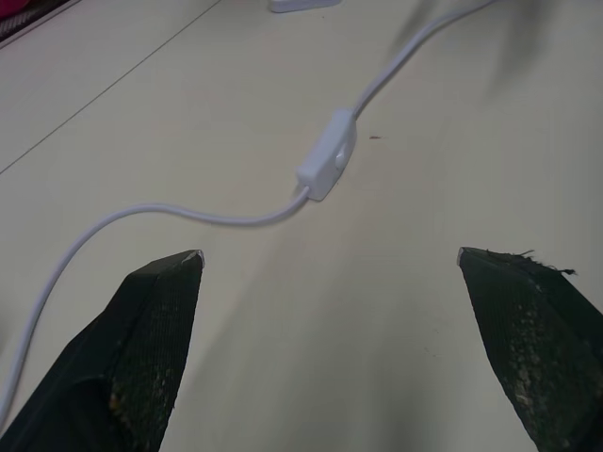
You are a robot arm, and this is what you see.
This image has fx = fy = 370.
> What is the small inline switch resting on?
It is resting on a pale, flat tabletop.
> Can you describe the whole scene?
A white cable with a small inline switch runs across a pale, flat surface. Two dark, worn gripper fingers reach in from the bottom left and bottom right. Part of another pale object shows at the top edge, and something dark and reddish is in the top left corner.
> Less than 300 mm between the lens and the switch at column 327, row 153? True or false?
true
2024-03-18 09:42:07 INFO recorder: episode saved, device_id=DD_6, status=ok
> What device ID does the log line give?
DD_6
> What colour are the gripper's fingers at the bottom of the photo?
The gripper's fingers are dark, close to black.
